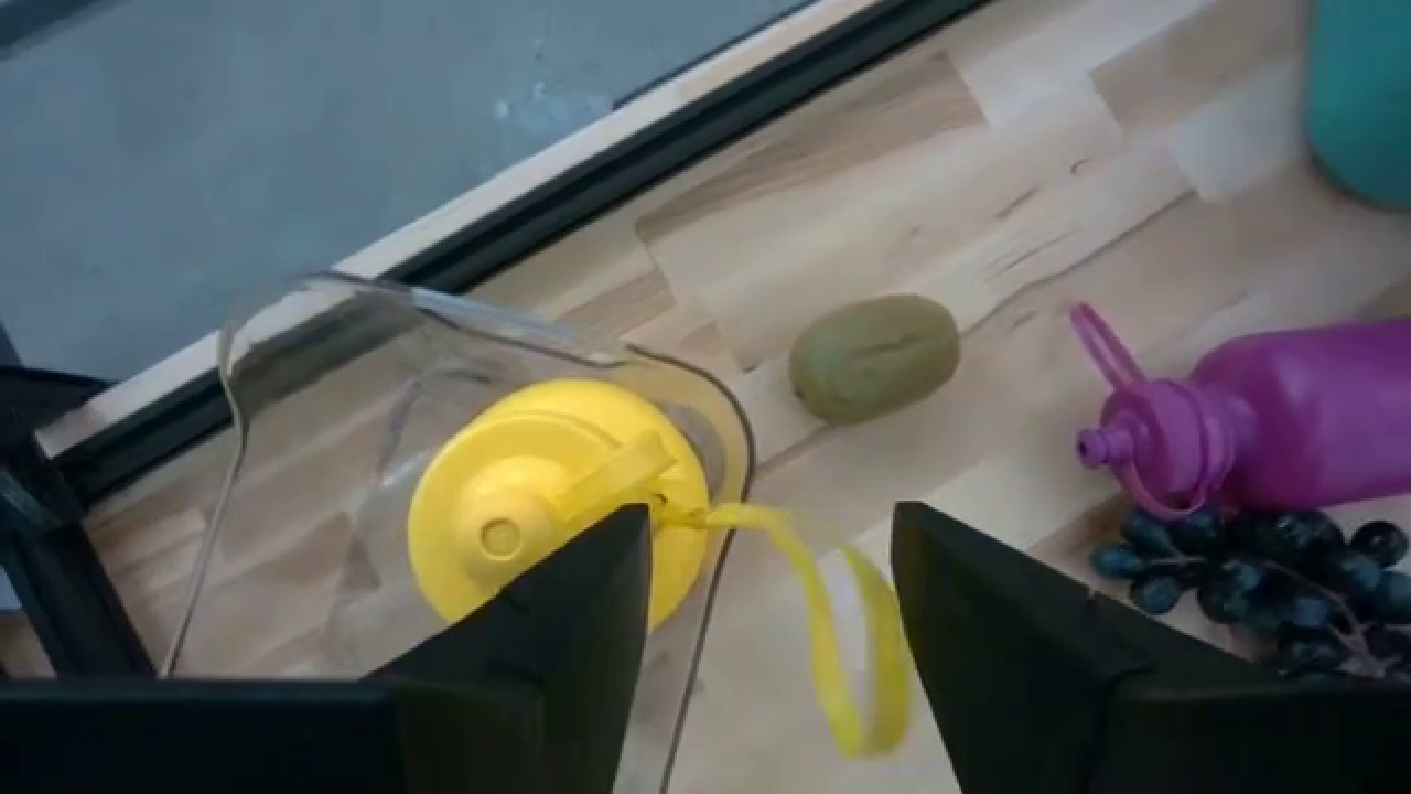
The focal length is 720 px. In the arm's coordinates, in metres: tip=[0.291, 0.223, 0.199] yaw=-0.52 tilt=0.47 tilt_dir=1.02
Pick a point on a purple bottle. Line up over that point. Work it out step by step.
Purple bottle: pixel (1275, 431)
Spot straight below the gripper: (731, 504)
Gap right in the picture ≈ 0.202 m
Gap up in the picture ≈ 0.026 m
Picture right, in the arm's axes = (cos(yaw), sin(yaw)) = (cos(-0.52), sin(-0.52)) = (0.868, -0.497)
Picture up, in the arm's axes = (-sin(yaw), cos(yaw)) = (0.497, 0.868)
Move = gap right × picture right + gap up × picture up = 0.202 × (0.868, -0.497) + 0.026 × (0.497, 0.868) = (0.188, -0.078) m
Target = tip + move = (0.291, 0.223) + (0.188, -0.078) = (0.479, 0.145) m
Length of the move = √(0.188² + (-0.078)²) = 0.204 m
Already lined up (within 0.02 m)? 0.204 ≥ 0.02, so no
